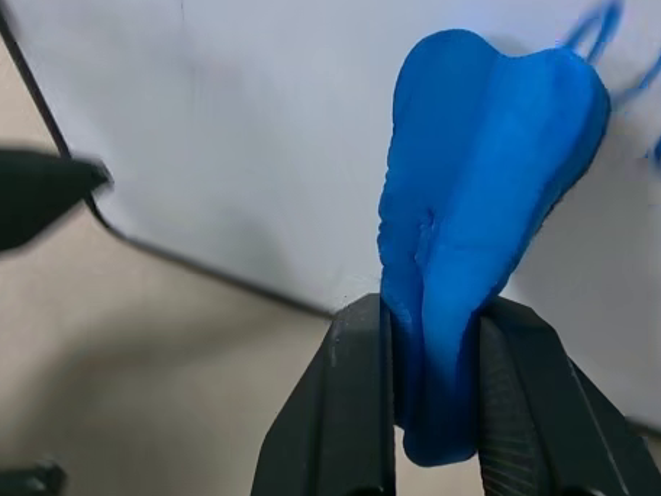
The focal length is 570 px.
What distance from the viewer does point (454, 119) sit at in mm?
88

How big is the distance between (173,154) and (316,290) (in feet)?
0.19

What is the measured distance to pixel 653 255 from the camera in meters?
0.11

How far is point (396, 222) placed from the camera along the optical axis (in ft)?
0.29

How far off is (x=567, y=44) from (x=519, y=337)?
2.06 inches

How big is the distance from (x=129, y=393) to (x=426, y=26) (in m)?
0.14

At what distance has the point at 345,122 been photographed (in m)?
0.13

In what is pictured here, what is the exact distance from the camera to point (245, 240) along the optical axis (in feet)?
0.58

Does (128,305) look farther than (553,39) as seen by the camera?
Yes

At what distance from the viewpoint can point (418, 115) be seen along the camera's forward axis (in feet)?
0.30

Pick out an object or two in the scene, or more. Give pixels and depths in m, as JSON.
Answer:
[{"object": "eraser", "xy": [477, 206], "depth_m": 0.084}]

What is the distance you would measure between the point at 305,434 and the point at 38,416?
15.3 cm

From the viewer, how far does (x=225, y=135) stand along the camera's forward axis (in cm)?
14.8

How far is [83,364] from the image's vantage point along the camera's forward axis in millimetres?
194

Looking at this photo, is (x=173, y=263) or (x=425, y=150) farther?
(x=173, y=263)

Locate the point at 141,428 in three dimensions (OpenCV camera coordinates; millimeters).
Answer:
(-58, 56, 178)

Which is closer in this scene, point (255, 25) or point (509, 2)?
point (509, 2)

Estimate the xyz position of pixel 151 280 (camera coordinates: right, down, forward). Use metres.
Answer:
(-0.064, 0.012, 0.210)
